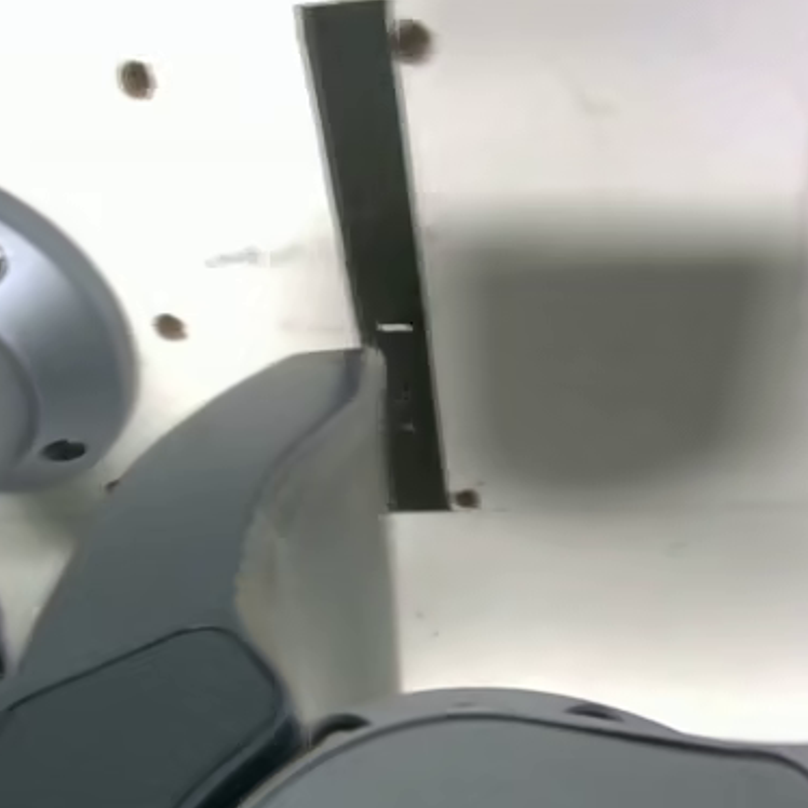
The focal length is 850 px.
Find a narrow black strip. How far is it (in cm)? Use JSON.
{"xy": [346, 33], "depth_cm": 18.3}
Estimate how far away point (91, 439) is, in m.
0.246
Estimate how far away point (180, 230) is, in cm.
21.7
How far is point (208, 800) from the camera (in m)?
0.062
